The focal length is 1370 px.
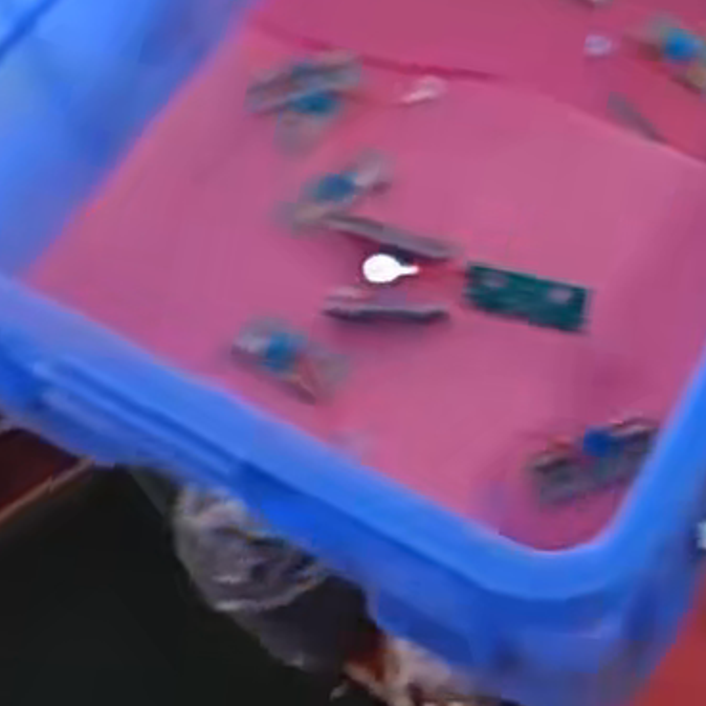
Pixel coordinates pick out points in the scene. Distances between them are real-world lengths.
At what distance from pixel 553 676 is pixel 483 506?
88 millimetres

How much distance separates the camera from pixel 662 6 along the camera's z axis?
0.802 metres

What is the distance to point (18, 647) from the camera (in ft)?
4.559

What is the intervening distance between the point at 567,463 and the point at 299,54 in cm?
32.2

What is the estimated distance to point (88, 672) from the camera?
4.562 feet

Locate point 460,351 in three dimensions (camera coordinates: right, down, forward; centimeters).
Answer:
(5.7, -0.1, 72.3)

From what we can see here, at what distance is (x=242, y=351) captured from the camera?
28.65 inches

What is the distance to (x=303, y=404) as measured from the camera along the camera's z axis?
28.97 inches

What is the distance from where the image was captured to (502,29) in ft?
2.716

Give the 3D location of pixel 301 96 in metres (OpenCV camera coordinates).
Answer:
(-0.030, -0.154, 0.822)

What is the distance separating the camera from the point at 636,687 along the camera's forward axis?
2.109 feet

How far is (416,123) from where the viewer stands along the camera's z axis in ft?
2.591

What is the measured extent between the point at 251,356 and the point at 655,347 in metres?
0.210

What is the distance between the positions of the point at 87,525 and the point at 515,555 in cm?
96.6

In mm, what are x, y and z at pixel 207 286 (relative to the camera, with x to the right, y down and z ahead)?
(-83, -40, 811)

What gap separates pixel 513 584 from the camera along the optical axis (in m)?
0.478
